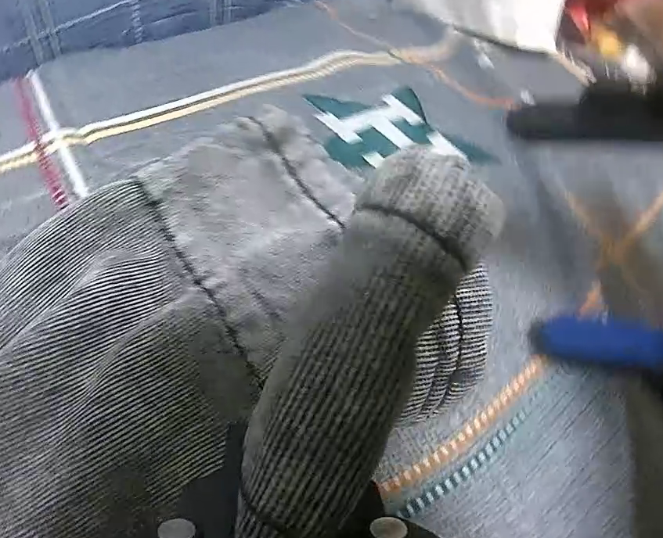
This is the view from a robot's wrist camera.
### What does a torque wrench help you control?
How tightly a bolt is turned

### The spot at pixel <431, 237> and the spot at pixel <545, 342>: which one is nearer to the camera? Answer in a sentence.
Out of the spot at pixel <431, 237> and the spot at pixel <545, 342>, closest to the camera is the spot at pixel <431, 237>.

### What is the depth value of the spot at pixel <146, 116> (m)? Answer in a sentence.
In this image, the depth of the spot at pixel <146, 116> is roughly 0.240 m.

### Estimate depth: the spot at pixel <88, 342>. Give it in m. Answer in a sentence.
The spot at pixel <88, 342> sits 0.126 m from the camera.

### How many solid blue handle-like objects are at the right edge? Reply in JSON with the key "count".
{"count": 1}

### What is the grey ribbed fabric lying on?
A grey patterned cloth

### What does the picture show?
A close-up of grey ribbed fabric held over a grey patterned cloth with colourful lines, with blurry blue and black objects at the right.

